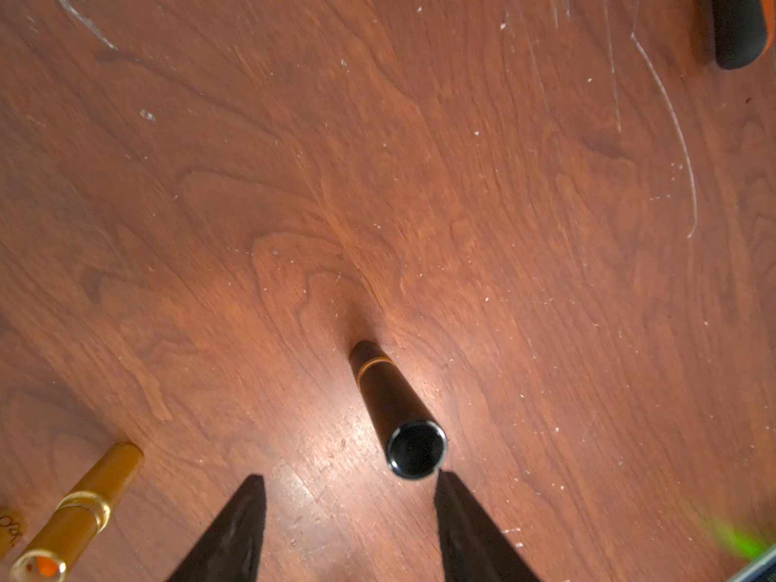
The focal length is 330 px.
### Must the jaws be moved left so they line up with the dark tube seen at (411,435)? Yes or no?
no

